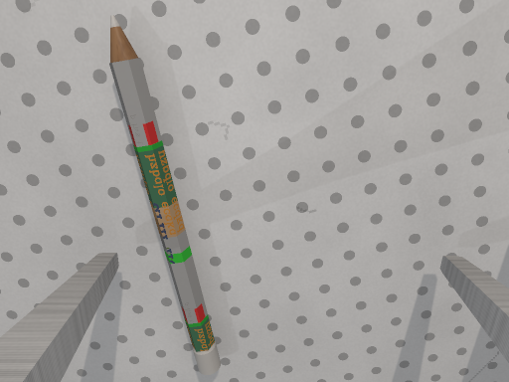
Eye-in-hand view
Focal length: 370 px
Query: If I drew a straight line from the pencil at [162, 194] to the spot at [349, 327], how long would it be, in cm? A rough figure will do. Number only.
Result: 8
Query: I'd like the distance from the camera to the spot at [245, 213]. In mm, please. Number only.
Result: 110
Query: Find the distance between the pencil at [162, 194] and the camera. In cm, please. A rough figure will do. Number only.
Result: 10
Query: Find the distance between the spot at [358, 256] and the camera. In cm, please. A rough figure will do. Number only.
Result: 12
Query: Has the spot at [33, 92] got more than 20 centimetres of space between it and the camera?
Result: nope
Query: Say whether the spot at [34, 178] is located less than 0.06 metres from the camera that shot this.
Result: nope
